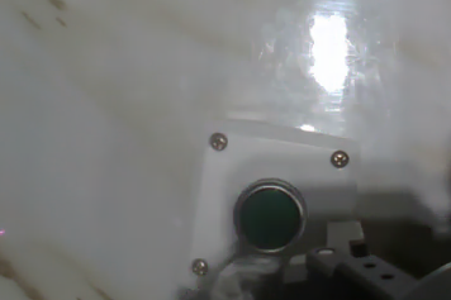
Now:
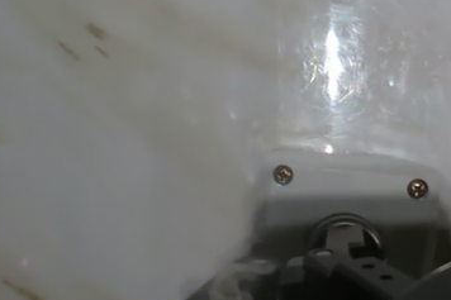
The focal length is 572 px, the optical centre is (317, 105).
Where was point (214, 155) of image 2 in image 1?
[166, 124]
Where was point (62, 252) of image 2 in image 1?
[18, 209]
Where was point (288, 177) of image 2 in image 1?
[223, 144]
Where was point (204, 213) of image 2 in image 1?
[154, 177]
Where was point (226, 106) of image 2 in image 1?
[178, 80]
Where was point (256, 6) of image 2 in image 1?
out of view
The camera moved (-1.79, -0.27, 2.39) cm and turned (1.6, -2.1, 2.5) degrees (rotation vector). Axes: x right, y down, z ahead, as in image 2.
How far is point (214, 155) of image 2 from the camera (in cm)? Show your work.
Match in image 1: (166, 124)
Lens distortion: small
Corrected for the turn = (166, 124) rotated by (-1.6, 2.1, -2.5) degrees = (189, 146)
Shift in x = 189 − 214 = -25 px
Pixels from centre = 189 − 317 = -128 px
Depth = (focal length × move right − pixels from centre × move ahead) / shift = (572 × (-1.79) − (-128) × 2.39) / (-25) = (-1023.88 − (-305.92)) / (-25) = -717.96 / (-25) = 28.7 cm
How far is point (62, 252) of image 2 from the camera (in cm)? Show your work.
Match in image 1: (18, 209)
Lens distortion: small
Corrected for the turn = (18, 209) rotated by (-1.6, 2.1, -2.5) degrees = (48, 236)
Shift in y = 236 − 252 = -16 px
Pixels from centre = 236 − 105 = 131 px
Depth = (focal length × move down − pixels from centre × move ahead) / shift = (572 × (-0.27) − 131 × 2.39) / (-16) = (-154.44 − 313.09) / (-16) = -467.53 / (-16) = 29.2 cm
